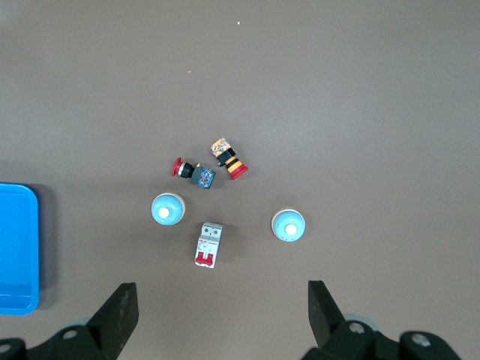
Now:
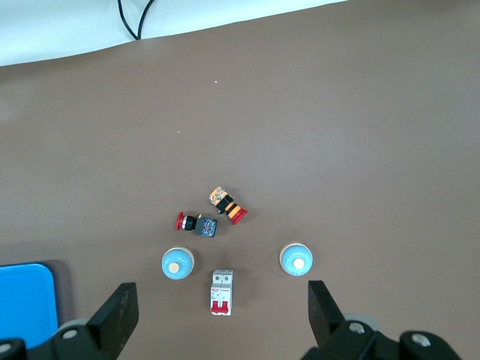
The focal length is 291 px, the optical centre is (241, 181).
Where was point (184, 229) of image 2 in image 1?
[180, 175]
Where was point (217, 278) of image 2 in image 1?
[206, 230]
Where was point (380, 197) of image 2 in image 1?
[386, 178]
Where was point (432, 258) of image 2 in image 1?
[422, 246]
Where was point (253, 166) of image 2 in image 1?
[262, 122]
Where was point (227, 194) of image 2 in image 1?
[230, 147]
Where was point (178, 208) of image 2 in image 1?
[177, 153]
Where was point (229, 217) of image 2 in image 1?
[229, 171]
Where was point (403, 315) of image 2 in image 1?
[381, 295]
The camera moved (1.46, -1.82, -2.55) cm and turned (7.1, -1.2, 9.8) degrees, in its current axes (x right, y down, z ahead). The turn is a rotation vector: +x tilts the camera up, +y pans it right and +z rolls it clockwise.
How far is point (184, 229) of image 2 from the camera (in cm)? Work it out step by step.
Same point in image 1: (180, 175)
Lens distortion: small
With the camera's turn undone = (180, 175) rotated by (-7.1, 1.2, -9.8) degrees = (189, 221)
Parallax in y = 221 - 229 = -8 px, too small to triangulate
Depth ≈ 56.6 cm
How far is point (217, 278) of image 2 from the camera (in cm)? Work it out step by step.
Same point in image 1: (206, 230)
Lens distortion: small
With the camera's turn undone = (206, 230) rotated by (-7.1, 1.2, -9.8) degrees = (223, 273)
Parallax in x = 223 - 217 = 6 px, too small to triangulate
Depth ≈ 54.8 cm
